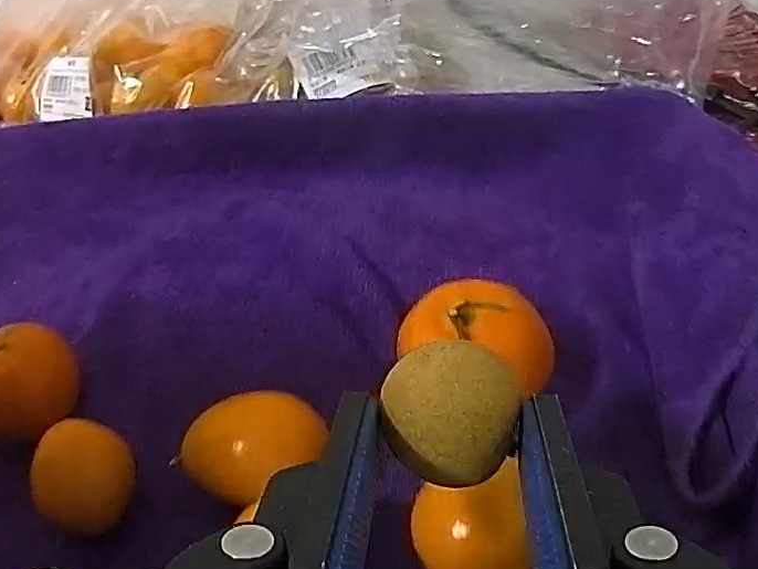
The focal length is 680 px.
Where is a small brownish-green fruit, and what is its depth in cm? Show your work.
Pixel: (451, 403)
Endpoints: (431, 482), (464, 341)
Size in pixels = sqrt((464 - 431)**2 + (482 - 341)**2) = 145 px
Real size ~ 2.6 cm
Depth = focal length * real size / size in pixels = 680 * 2.6 / 145 = 12.2 cm
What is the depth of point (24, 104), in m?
0.338
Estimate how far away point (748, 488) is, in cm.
14.5
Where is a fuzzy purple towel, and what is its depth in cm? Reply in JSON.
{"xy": [212, 253], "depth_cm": 24.9}
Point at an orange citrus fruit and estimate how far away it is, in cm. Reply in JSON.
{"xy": [255, 433], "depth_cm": 15.9}
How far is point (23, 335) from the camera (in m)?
0.183
